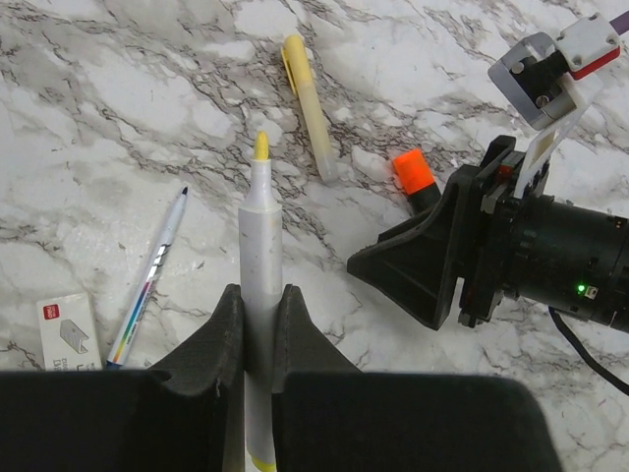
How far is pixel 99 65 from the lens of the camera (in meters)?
0.299

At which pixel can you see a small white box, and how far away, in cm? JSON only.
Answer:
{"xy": [69, 328], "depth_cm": 25.1}

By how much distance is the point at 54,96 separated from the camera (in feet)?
0.936

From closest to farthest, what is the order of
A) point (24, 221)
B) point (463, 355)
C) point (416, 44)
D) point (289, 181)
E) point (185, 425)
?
point (185, 425) → point (24, 221) → point (289, 181) → point (463, 355) → point (416, 44)

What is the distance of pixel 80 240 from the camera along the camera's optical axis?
276mm

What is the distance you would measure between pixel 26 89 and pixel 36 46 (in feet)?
0.110

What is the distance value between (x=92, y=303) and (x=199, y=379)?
0.239 m

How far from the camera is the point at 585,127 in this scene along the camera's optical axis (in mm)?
456

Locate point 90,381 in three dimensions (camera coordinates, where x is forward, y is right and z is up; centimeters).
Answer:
(3.3, -1.8, -1.2)

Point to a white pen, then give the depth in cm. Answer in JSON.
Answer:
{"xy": [261, 226], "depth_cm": 11.3}

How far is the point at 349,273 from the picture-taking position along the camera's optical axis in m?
0.312

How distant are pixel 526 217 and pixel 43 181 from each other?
0.299 meters

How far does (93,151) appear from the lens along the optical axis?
0.288 metres

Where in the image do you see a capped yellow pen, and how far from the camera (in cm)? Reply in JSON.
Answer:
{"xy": [307, 102], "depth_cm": 33.1}

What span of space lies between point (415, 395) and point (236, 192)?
0.296 meters

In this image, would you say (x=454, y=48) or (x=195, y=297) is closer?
(x=195, y=297)

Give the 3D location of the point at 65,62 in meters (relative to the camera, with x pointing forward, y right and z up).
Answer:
(0.292, -0.178, 0.124)

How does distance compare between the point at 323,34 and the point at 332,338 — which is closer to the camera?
the point at 332,338

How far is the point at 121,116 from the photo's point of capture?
298mm

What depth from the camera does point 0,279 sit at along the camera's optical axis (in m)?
0.256
